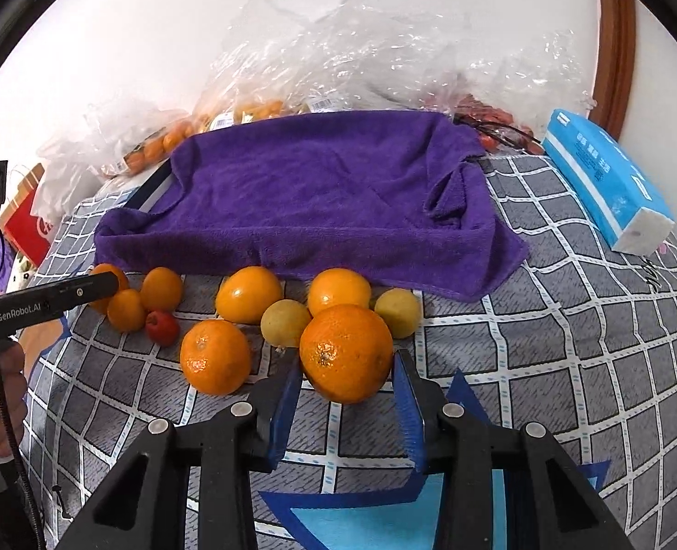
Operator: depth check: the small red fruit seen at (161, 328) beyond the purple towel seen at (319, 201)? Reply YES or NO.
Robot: NO
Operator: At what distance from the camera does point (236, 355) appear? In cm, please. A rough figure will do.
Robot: 13 centimetres
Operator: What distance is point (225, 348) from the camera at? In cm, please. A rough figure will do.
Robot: 13 centimetres
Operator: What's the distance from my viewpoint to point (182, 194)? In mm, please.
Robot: 269 millimetres
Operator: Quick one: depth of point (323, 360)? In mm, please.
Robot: 98 millimetres
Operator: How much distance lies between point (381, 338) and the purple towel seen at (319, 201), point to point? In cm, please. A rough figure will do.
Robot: 15 centimetres
